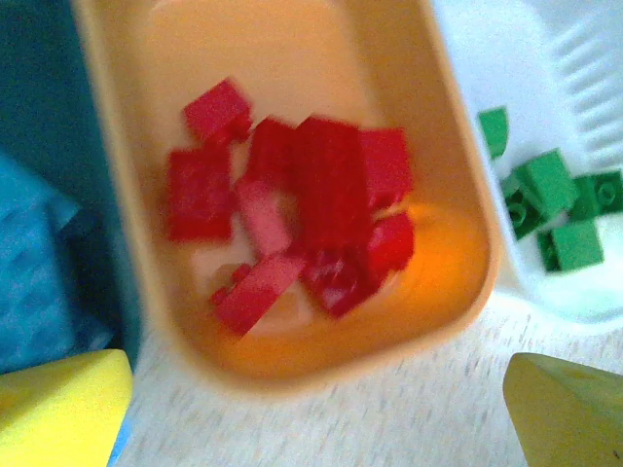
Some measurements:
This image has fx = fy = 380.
Q1. After a top-bottom mirror of this image, would the green lego located at column 569, row 247 sit in the left or right half?
A1. right

Q2. Which side should I shove the red lego located at column 217, row 117 from, left or right, so it slides out of the frame across the more distant side edge?
A2. left

Q3. If a cover slid in from the right edge of the image, would the red lego located at column 217, row 117 be hidden before or after the green brick located at column 543, row 174?
A3. after

Q4. Which way does the green lego located at column 569, row 247 travel if it's shoved outward, away from the photo's middle, right or left?
A4. right

